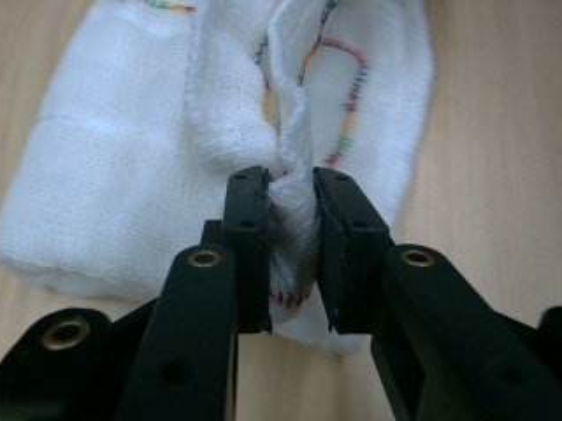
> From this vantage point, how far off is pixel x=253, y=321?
Close to 80 millimeters.
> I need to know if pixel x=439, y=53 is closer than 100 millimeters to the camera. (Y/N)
N
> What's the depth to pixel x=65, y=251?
Looks like 100 millimeters.
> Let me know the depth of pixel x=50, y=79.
I'd estimate 173 millimeters.
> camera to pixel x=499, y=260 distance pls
Roughly 134 millimeters.
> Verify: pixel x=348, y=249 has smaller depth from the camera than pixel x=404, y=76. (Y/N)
Y
